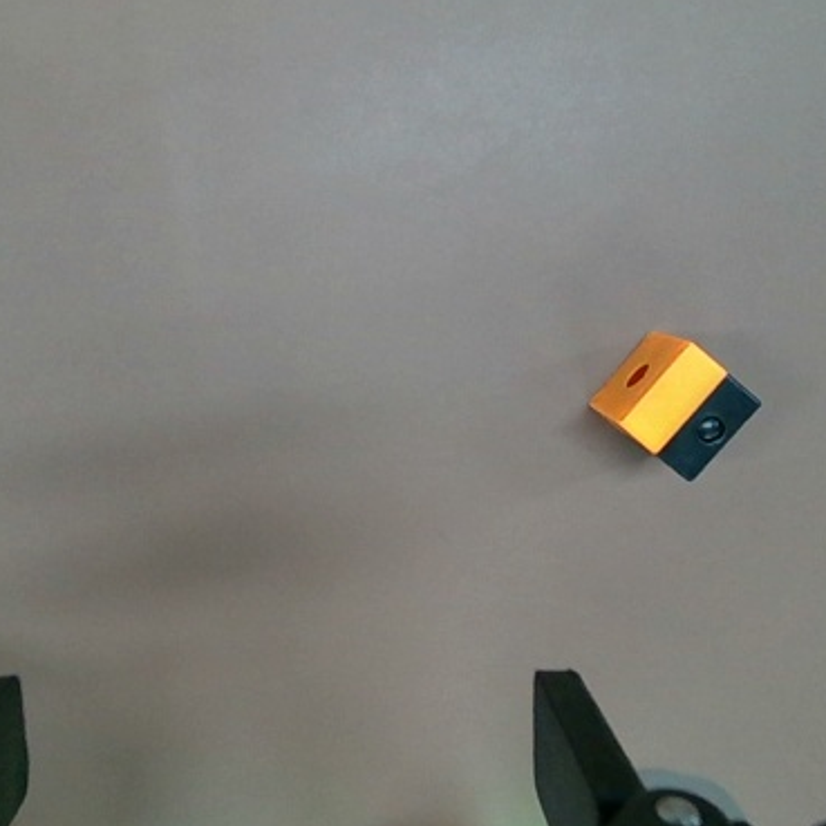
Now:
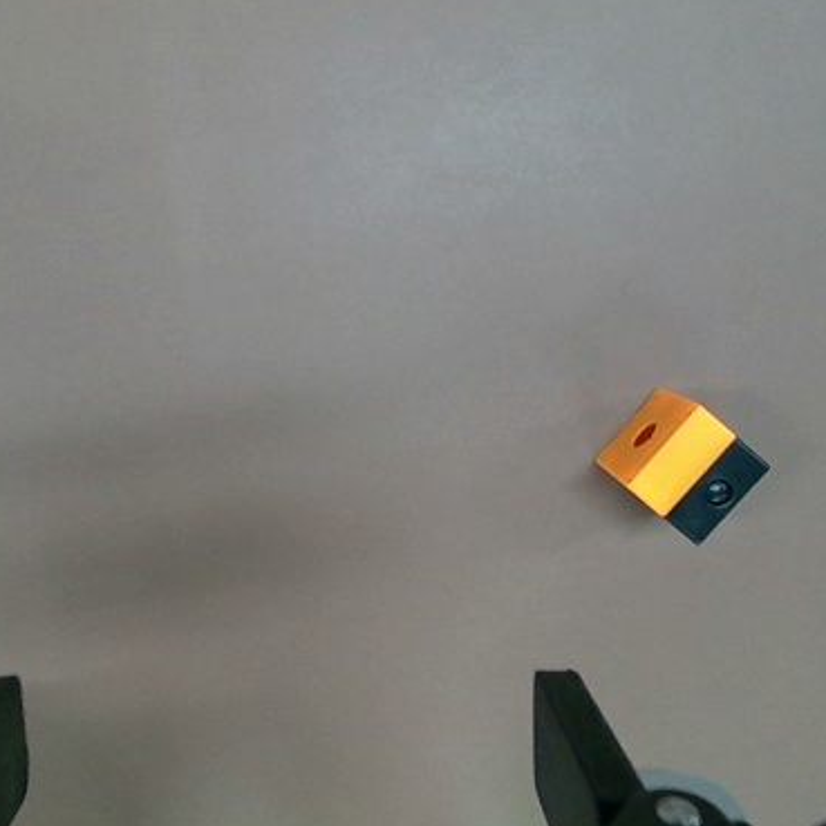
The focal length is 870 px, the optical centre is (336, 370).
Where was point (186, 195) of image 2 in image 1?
[180, 142]
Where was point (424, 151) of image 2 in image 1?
[416, 95]
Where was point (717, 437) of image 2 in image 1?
[708, 374]
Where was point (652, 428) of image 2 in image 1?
[644, 369]
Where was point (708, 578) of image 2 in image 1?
[702, 517]
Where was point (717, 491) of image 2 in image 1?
[709, 428]
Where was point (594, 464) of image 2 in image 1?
[587, 407]
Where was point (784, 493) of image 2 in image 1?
[777, 431]
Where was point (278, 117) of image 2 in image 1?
[271, 62]
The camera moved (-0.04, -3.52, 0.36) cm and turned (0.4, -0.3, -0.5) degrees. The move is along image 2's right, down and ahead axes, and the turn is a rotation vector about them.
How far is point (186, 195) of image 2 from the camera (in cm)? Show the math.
Same point in image 1: (180, 142)
Lens distortion: small
Without the rotation = (180, 142) rotated by (-0.4, 0.3, 0.5) degrees = (187, 147)
Shift in y = 147 − 195 = -48 px
Pixels from centre = 147 − 370 = -223 px
Depth = (focal length × move down − pixels from centre × move ahead) / shift = (870 × (-3.52) − (-223) × 0.36) / (-48) = (-3062.4 − (-80.28)) / (-48) = -2982.12 / (-48) = 62.1 cm
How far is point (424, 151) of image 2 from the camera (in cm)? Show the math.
Same point in image 1: (416, 95)
Lens distortion: small
Without the rotation = (416, 95) rotated by (-0.4, 0.3, 0.5) degrees = (423, 102)
Shift in y = 102 − 151 = -49 px
Pixels from centre = 102 − 370 = -268 px
Depth = (focal length × move down − pixels from centre × move ahead) / shift = (870 × (-3.52) − (-268) × 0.36) / (-49) = (-3062.4 − (-96.48)) / (-49) = -2965.92 / (-49) = 60.5 cm
